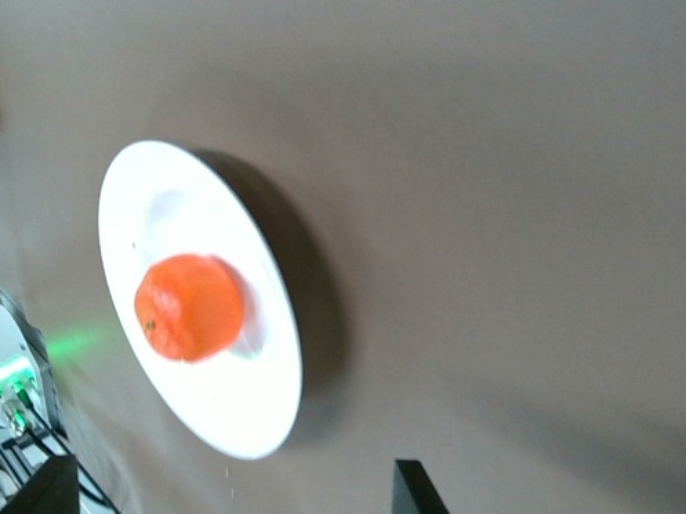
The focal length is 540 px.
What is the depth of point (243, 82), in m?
0.29
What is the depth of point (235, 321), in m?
0.34
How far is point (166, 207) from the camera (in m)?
0.36
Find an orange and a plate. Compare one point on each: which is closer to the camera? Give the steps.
Orange: at (187, 300), depth ≈ 31.9 cm
Plate: at (166, 205), depth ≈ 36.3 cm
Compare the depths: 31.9 < 36.3
Closer: orange
